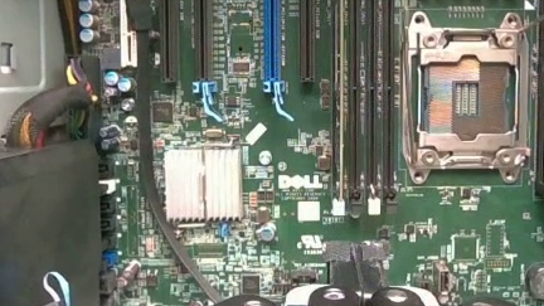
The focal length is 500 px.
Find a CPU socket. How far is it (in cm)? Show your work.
Pixel: (466, 76)
Endpoints: (464, 29), (466, 167)
Apparent span = sqrt((466 - 464)^2 + (167 - 29)^2) = 138 px
Physical span ≈ 8.3 cm
Depth = focal length * physical span / apparent span = 500 * 8.3 / 138 = 30.1 cm
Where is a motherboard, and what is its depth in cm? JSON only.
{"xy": [365, 95], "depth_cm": 29.7}
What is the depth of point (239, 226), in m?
0.303
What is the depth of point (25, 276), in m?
0.206
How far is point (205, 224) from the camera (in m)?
0.300
